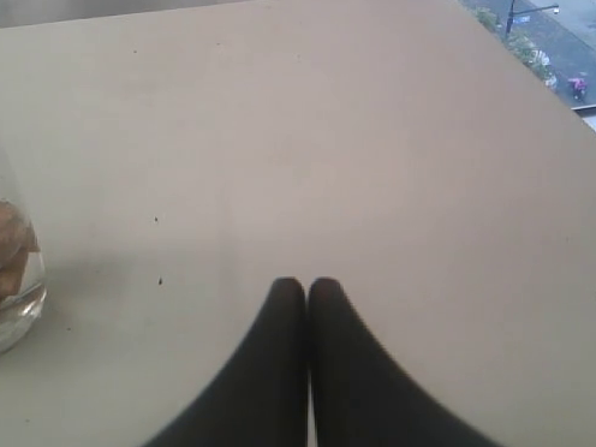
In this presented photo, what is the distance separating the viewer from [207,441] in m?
0.067

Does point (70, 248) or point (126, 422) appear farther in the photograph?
point (70, 248)

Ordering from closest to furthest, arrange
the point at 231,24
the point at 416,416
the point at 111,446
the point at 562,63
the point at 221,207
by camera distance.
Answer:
the point at 416,416
the point at 111,446
the point at 221,207
the point at 231,24
the point at 562,63

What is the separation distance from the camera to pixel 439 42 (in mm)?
598

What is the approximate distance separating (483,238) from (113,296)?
0.749 feet

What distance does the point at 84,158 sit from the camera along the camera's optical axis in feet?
1.547

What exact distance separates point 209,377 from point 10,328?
0.112 metres

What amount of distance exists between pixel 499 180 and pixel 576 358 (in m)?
0.148

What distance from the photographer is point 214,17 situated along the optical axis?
2.268ft

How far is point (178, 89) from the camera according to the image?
0.553 m

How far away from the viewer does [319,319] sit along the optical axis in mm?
100

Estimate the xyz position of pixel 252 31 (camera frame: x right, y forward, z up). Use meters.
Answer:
(-0.050, 0.649, 0.214)

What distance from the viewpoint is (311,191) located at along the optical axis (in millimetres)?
420

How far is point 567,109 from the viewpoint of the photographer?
1.588 ft

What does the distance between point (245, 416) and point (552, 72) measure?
2.257 m

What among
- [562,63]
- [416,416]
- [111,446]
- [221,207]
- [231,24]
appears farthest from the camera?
[562,63]

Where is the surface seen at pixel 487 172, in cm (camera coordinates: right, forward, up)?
(13.5, 42.5, 3.7)

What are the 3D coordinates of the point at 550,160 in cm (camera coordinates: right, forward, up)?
(18.3, 43.2, 4.6)

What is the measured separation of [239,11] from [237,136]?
11.24 inches

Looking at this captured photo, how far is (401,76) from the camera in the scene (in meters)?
0.547

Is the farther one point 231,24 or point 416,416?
point 231,24

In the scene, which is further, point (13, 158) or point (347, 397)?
point (13, 158)

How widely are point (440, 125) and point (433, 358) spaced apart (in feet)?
0.747
